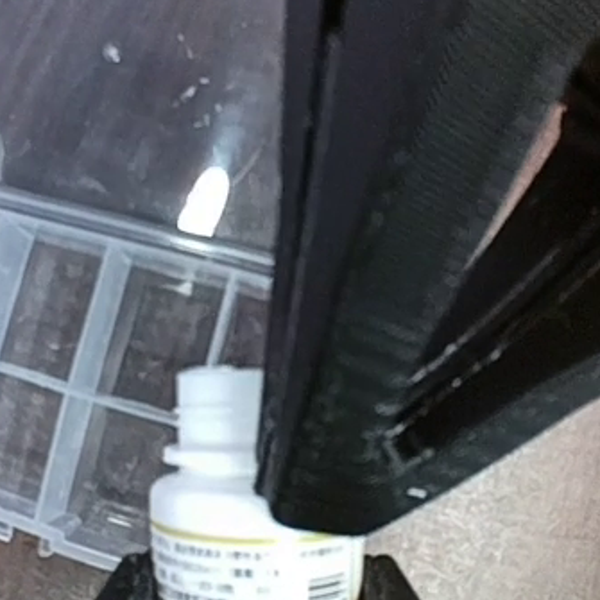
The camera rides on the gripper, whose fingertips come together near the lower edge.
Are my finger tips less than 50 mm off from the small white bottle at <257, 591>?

yes

